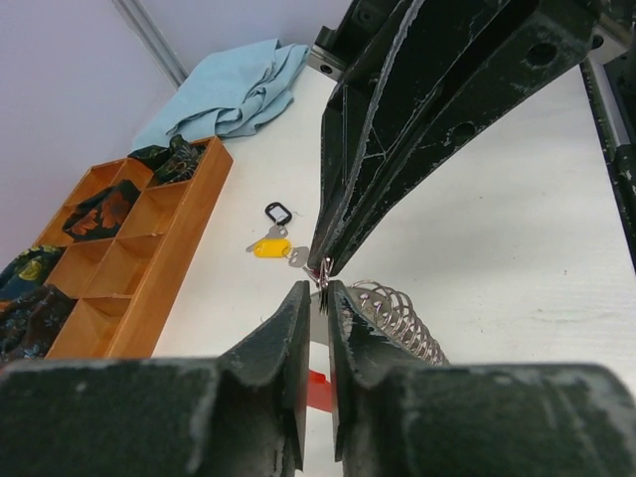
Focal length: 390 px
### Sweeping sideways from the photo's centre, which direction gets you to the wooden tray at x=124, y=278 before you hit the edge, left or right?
Left.

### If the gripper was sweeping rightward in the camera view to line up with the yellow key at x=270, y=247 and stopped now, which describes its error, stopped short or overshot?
Overshot.

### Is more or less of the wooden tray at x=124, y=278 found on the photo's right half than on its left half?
Less.

